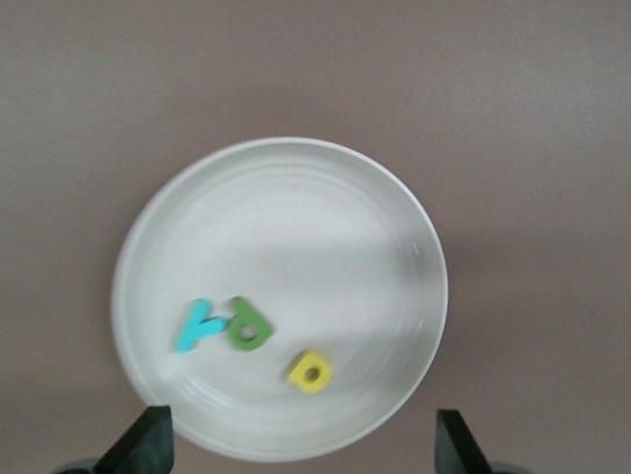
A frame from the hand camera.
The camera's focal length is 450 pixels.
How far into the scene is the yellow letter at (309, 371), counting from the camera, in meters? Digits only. 0.296
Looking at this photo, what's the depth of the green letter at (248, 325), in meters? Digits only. 0.284
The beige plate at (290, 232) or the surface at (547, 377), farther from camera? surface at (547, 377)
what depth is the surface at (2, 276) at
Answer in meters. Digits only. 0.263
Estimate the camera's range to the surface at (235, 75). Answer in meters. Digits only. 0.270
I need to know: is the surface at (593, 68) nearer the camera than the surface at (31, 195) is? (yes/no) No
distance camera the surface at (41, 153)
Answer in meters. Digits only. 0.259
